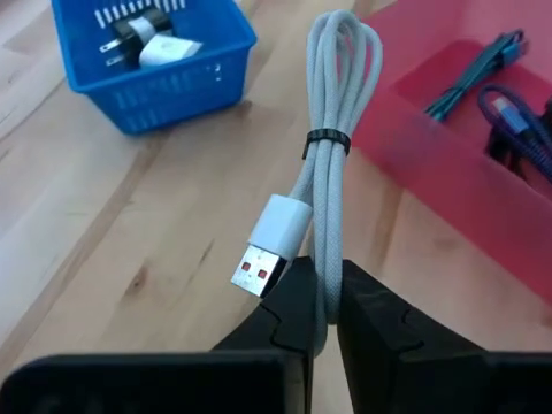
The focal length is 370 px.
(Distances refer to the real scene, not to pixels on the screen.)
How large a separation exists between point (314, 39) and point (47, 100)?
25.1 cm

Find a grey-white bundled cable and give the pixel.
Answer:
(330, 173)

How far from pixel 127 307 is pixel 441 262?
180 millimetres

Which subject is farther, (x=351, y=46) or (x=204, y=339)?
(x=204, y=339)

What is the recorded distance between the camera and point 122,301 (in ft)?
0.682

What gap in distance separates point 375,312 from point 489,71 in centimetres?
27.8

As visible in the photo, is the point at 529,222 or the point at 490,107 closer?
the point at 529,222

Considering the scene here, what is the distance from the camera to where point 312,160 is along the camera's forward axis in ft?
0.357

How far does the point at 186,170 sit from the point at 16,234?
0.357ft

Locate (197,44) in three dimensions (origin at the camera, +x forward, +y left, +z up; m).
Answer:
(0.266, 0.056, 0.115)

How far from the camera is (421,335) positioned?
0.062m

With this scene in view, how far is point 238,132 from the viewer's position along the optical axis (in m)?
0.268

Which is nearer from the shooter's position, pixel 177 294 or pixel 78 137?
pixel 177 294

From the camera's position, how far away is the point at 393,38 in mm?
254

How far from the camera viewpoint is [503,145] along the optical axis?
0.755 feet

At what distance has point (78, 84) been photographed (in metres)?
0.216

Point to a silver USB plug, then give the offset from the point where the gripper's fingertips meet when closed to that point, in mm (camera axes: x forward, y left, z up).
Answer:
(263, 248), offset (-6, 18, 9)

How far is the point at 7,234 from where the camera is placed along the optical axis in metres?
0.232

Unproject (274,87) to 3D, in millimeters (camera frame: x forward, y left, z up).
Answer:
(291, 1, 93)
